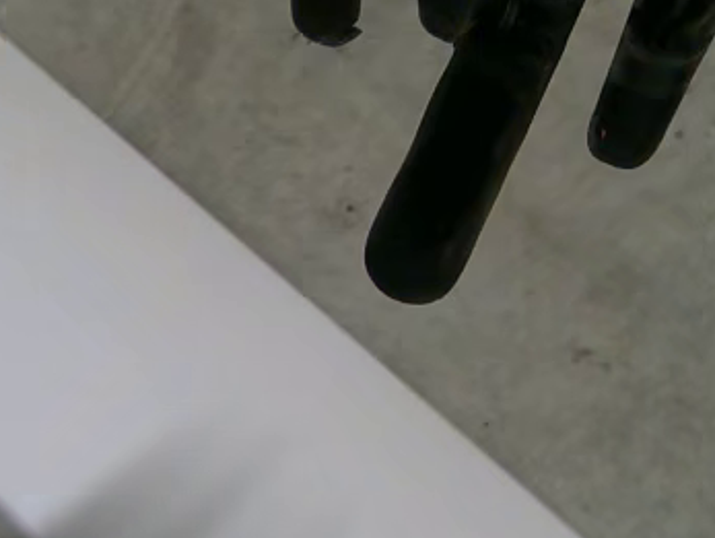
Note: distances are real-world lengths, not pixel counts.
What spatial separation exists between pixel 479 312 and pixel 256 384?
19.1 cm

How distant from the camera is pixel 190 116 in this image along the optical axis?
65.0cm

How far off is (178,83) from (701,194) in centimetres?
39.3

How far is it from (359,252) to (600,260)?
0.17 metres

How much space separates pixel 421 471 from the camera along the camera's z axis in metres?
0.54

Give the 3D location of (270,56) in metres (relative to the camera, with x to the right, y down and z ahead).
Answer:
(-0.067, -0.160, 0.624)

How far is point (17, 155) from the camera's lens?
1.763 feet

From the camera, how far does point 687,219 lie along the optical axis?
1.847ft

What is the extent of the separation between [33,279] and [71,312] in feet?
0.10

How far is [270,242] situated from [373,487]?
23.3 cm

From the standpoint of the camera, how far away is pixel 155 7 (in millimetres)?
644

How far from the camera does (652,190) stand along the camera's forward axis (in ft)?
1.86

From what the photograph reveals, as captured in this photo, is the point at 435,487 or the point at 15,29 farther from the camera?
the point at 15,29

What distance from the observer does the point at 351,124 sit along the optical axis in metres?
0.61

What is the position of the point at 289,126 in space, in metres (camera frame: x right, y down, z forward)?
(-0.053, -0.108, 0.629)

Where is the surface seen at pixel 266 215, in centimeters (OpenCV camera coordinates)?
(-7.2, -4.2, 64.5)

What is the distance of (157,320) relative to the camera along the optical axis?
1.620 feet

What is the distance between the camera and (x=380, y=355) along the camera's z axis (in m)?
0.64

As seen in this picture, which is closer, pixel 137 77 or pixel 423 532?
pixel 423 532

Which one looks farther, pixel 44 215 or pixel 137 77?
pixel 137 77

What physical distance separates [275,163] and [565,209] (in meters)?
0.22
